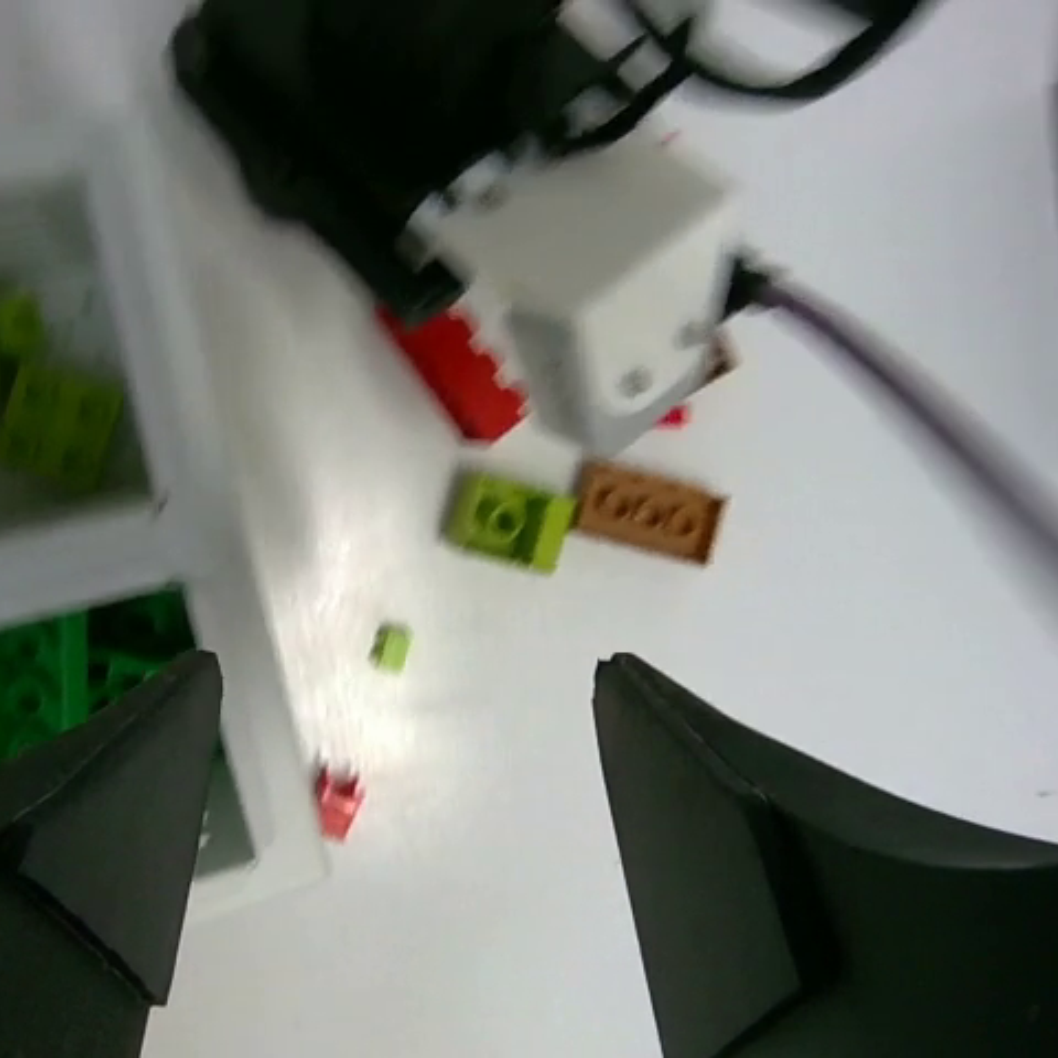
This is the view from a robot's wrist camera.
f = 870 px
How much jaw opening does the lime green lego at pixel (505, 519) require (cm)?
3.0 cm.
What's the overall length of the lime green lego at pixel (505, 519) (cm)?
4.6 cm.
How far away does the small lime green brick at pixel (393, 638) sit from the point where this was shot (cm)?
34.7 cm.
